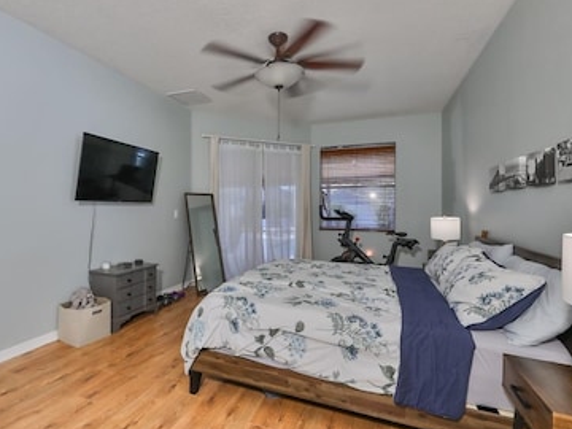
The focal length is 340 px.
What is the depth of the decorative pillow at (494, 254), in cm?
235.5
